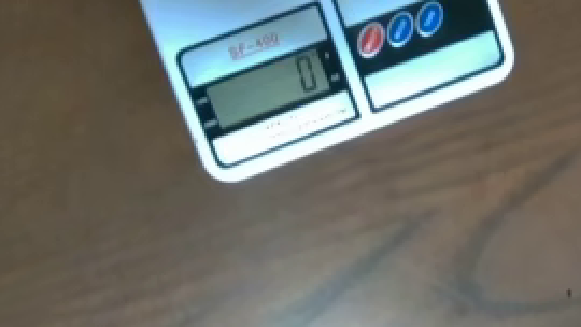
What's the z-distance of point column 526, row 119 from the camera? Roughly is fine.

13 in.

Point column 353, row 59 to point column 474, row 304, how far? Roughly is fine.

5 in.

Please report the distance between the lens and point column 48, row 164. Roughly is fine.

13 in.

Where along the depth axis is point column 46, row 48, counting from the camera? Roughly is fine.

13 in.

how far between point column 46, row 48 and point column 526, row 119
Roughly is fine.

9 in.

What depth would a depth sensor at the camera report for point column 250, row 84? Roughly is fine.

12 in.

